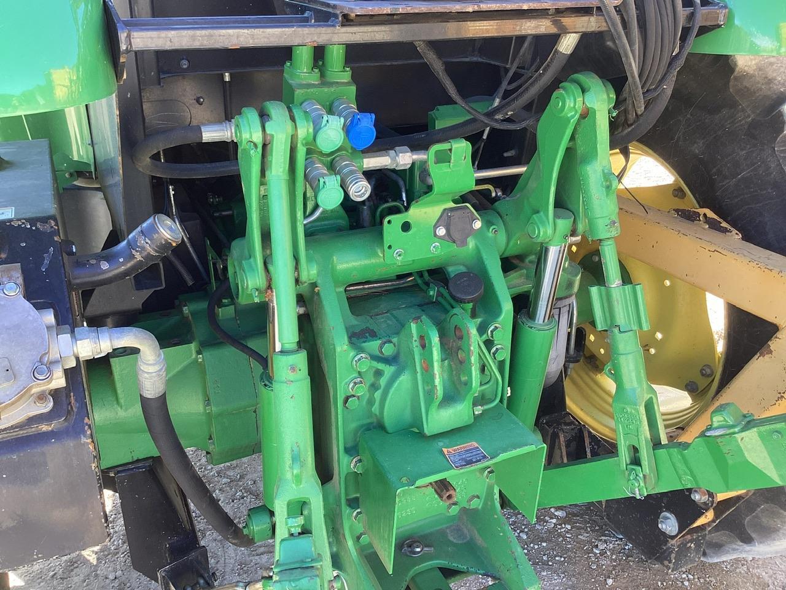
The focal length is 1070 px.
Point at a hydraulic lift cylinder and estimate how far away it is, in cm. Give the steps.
Pixel: (538, 326)
Edge pixels: (519, 418), (561, 209)
Apparent span = sqrt((561 - 519)**2 + (418 - 209)**2) = 213 px
True span ~ 38.4 cm
Distance from the camera = focal length * true span / apparent span = 1070 * 38.4 / 213 = 192.9 cm
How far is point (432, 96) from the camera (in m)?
2.213
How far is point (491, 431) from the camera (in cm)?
178.1
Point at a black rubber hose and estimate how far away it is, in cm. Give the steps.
Pixel: (494, 112)
Edge pixels: (369, 151), (577, 38)
Apparent span = sqrt((577 - 369)**2 + (151 - 38)**2) = 237 px
True span ~ 40.5 cm
Distance from the camera = focal length * true span / apparent span = 1070 * 40.5 / 237 = 182.8 cm
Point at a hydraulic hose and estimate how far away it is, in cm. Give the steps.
Pixel: (159, 418)
Edge pixels: (108, 328), (236, 545)
Apparent span = sqrt((236 - 108)**2 + (545 - 328)**2) = 252 px
True span ~ 40.3 cm
Distance from the camera = focal length * true span / apparent span = 1070 * 40.3 / 252 = 171.1 cm
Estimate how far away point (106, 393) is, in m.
1.929
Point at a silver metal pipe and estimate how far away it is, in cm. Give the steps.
Pixel: (546, 281)
Edge pixels: (536, 322), (554, 246)
Apparent span = sqrt((554 - 536)**2 + (322 - 246)**2) = 78 px
True span ~ 14.0 cm
Distance from the camera = focal length * true span / apparent span = 1070 * 14.0 / 78 = 192.1 cm
